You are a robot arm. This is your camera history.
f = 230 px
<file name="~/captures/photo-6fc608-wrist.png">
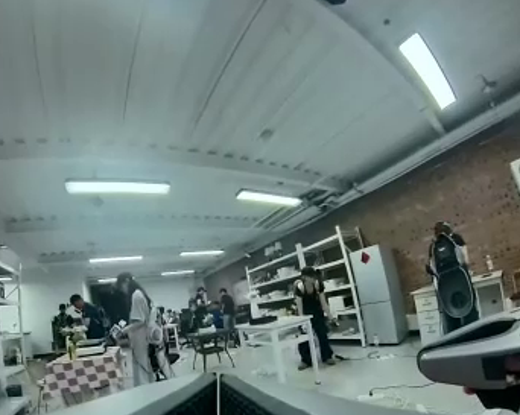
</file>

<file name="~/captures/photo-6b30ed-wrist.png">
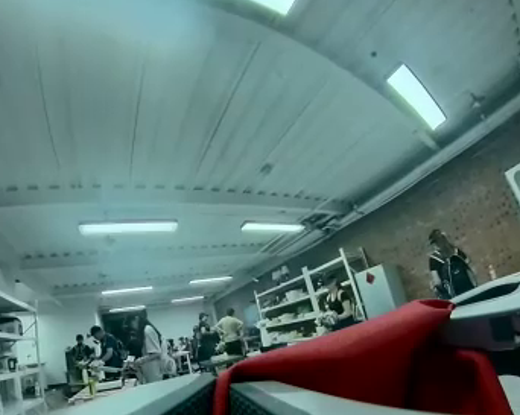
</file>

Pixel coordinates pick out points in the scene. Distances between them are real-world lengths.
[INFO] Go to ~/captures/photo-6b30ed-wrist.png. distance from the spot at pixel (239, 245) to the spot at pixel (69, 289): 391 centimetres
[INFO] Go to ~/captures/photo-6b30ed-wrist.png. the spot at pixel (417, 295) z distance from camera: 332 centimetres
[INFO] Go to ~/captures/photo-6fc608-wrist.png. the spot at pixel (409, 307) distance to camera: 330 centimetres
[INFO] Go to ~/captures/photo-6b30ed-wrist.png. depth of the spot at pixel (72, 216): 240 centimetres
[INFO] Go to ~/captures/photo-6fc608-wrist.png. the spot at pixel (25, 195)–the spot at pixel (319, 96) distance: 395 centimetres
